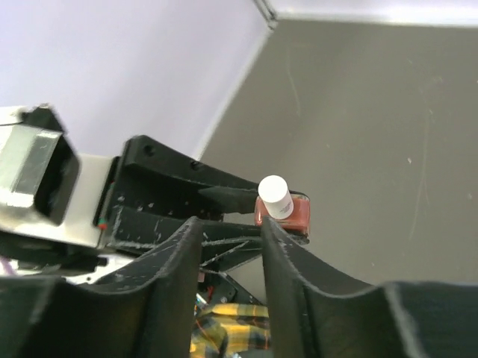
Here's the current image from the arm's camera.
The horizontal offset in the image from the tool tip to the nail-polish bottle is 34 mm right.
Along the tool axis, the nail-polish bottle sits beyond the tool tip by 20 mm.
